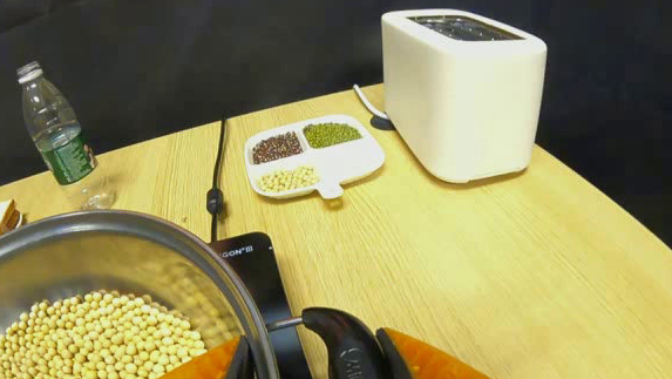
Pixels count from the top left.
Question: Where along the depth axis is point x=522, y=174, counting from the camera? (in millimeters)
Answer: 365mm

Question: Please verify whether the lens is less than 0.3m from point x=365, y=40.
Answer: no

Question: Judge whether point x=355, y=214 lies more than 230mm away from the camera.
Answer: yes

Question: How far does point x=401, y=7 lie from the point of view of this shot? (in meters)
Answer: 0.589m

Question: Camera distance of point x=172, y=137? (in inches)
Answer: 22.0in

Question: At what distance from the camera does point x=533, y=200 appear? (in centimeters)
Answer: 33.2cm

